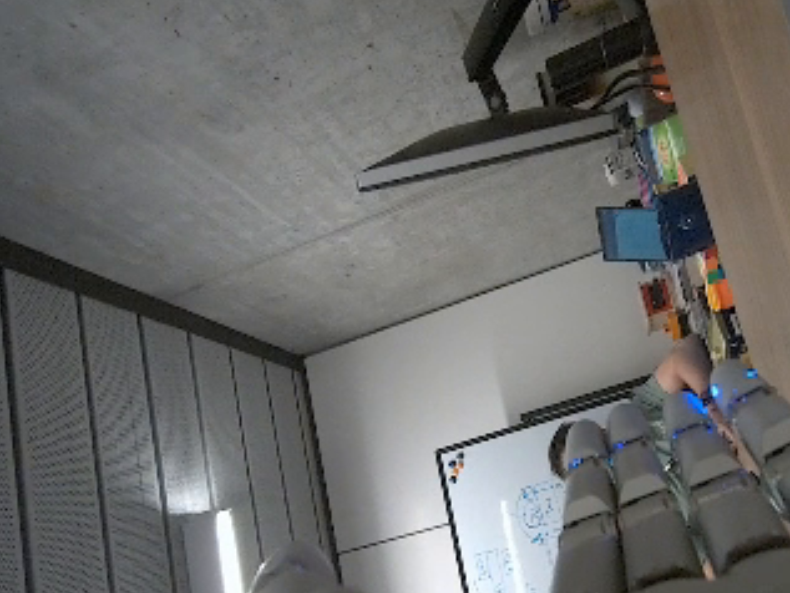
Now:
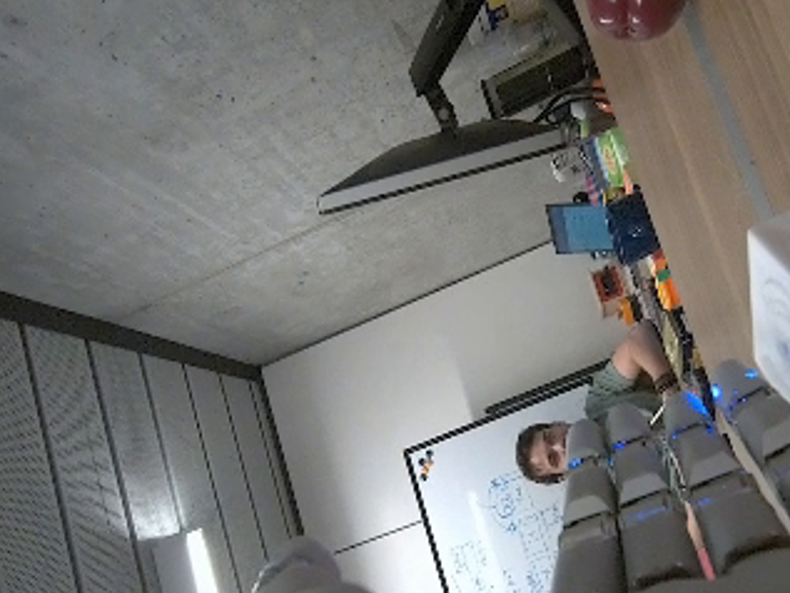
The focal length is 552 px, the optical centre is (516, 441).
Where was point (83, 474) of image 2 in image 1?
[124, 454]
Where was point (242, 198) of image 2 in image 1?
[294, 184]
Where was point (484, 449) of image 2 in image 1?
[517, 456]
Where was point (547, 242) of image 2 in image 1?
[595, 252]
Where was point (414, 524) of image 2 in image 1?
[440, 526]
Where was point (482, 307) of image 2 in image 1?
[525, 313]
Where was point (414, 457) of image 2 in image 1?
[446, 458]
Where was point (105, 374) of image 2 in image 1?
[154, 352]
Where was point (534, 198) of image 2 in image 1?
[586, 204]
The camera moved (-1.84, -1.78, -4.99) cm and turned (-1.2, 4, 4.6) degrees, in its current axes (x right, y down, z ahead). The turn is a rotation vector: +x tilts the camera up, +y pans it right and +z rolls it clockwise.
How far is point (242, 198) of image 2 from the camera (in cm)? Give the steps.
Same point in image 1: (294, 184)
Lens distortion: small, but non-square pixels can throw off triangulation
Depth by eye ~ 152.1 cm
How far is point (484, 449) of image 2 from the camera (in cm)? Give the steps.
Same point in image 1: (517, 456)
Lens distortion: small
Without the rotation = (517, 456) rotated by (1.2, -4, -4.6) degrees = (479, 446)
Shift in x = 479 - 484 = -5 px, too small to triangulate
Depth by eye ~ 192.5 cm
